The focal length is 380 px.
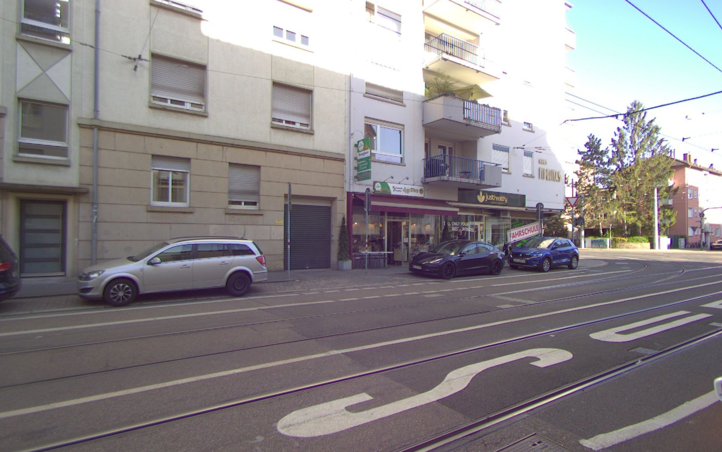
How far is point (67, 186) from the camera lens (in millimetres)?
11087

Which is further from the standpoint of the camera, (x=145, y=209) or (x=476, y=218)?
(x=476, y=218)

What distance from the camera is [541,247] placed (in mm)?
17898

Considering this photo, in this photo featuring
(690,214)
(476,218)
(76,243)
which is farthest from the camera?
(690,214)

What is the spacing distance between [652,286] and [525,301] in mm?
5186

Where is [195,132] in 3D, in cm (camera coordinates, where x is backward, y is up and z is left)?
(-1322, 308, 568)

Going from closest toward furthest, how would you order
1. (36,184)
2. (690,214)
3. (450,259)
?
1. (36,184)
2. (450,259)
3. (690,214)

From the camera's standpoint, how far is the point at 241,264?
33.9 ft

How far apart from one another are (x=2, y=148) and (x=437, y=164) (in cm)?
1555

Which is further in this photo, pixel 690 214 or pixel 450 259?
pixel 690 214

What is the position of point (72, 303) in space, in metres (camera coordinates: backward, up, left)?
(-8.56, -1.67, 6.44)

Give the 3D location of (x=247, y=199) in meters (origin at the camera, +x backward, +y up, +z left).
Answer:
(-14.89, 0.99, 4.41)

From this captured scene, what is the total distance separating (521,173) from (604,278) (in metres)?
12.2

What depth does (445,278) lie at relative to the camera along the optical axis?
13916 millimetres

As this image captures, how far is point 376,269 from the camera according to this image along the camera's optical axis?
15450mm

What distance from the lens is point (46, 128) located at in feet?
45.1

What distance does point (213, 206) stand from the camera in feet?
44.8

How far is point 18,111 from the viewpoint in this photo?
13.0 meters

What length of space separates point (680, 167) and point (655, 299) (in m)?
64.9

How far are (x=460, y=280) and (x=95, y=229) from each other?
1179 centimetres

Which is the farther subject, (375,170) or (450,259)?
(375,170)

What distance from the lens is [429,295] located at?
9186mm

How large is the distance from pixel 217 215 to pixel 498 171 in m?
14.2
